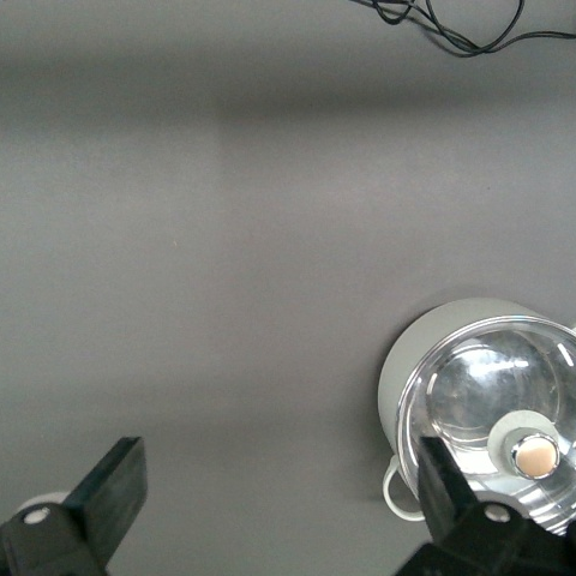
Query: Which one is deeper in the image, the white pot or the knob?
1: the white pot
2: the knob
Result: 1: the white pot
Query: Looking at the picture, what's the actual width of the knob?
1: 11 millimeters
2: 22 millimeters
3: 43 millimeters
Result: 3: 43 millimeters
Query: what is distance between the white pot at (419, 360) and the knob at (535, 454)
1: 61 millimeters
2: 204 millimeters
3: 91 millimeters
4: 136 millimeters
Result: 4: 136 millimeters
